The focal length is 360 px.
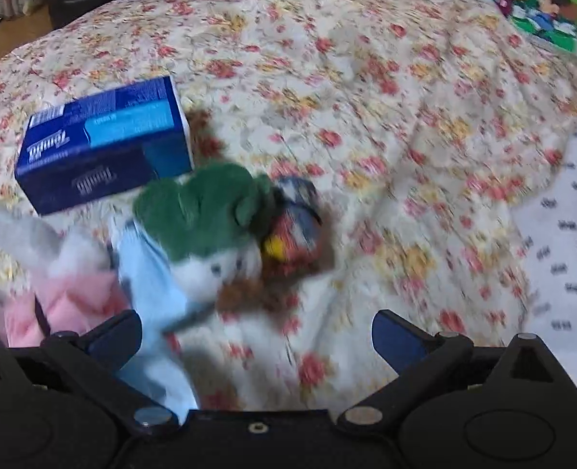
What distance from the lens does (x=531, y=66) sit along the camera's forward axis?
0.390m

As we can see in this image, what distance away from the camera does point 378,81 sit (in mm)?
435

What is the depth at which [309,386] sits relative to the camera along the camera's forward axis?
0.210 meters

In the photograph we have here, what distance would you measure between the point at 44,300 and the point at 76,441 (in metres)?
0.165

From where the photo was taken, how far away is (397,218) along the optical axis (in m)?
0.294

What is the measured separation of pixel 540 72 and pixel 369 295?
43.5cm

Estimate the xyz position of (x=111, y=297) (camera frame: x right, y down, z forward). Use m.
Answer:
(-0.106, 0.038, 0.195)

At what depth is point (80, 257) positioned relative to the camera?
0.199 metres

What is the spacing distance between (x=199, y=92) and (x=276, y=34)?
16.1 centimetres

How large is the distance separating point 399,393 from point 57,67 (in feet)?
1.875

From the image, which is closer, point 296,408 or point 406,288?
point 296,408

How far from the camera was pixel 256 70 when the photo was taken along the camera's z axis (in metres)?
0.414

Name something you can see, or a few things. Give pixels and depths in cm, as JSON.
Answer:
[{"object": "pink-and-white fluffy toy", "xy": [63, 278], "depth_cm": 18.1}, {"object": "blue tissue box", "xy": [101, 143], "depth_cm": 24.6}, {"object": "green-and-white plush toy", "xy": [207, 235], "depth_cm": 18.4}, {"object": "patterned white sock", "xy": [564, 254], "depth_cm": 25.6}]

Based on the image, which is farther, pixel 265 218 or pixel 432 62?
pixel 432 62

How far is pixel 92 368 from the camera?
0.219 ft

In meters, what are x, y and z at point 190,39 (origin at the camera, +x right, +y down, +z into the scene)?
(-0.135, -0.276, 0.441)

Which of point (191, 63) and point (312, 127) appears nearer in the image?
point (312, 127)

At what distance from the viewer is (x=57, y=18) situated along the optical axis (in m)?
0.926
